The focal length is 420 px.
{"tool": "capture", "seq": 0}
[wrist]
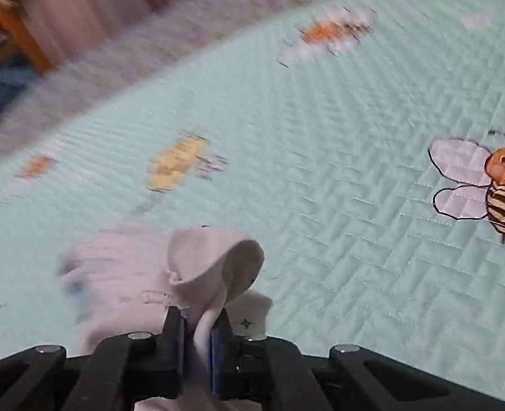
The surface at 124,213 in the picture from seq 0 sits 45.3 centimeters from the camera.
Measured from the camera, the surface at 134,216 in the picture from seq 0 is 44.2 centimeters away.
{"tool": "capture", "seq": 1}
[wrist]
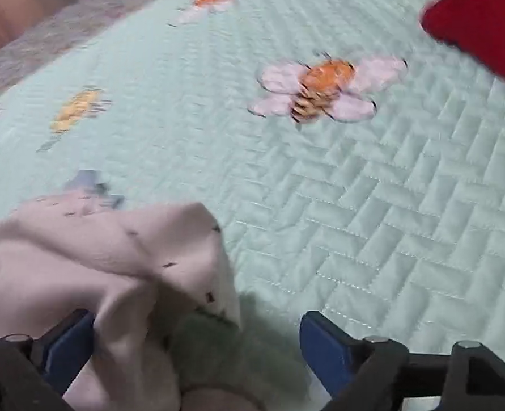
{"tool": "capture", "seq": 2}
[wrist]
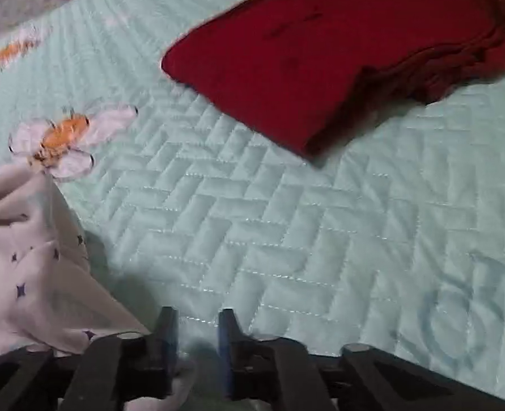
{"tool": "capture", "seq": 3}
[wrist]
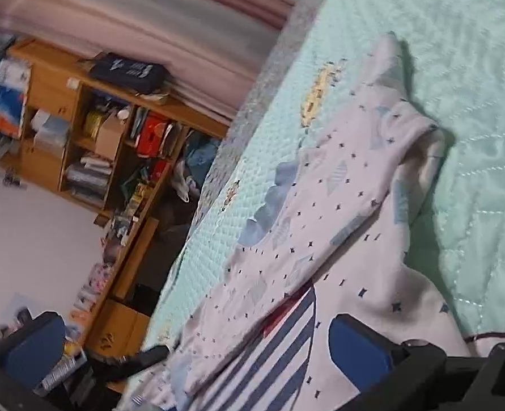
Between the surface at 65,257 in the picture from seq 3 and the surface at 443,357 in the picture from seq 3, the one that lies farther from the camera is the surface at 65,257 in the picture from seq 3.
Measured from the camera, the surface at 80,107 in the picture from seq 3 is 239.4 centimeters away.
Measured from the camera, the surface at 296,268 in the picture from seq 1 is 22.9 centimeters away.
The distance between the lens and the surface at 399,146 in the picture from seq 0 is 34.2 centimeters.
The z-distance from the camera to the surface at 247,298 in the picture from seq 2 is 18.0 centimeters.
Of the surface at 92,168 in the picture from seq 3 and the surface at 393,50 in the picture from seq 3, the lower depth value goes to the surface at 393,50 in the picture from seq 3.
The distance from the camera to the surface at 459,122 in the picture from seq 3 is 15.9 centimeters.
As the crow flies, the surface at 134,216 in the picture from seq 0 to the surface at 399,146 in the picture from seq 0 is 27.7 centimeters.
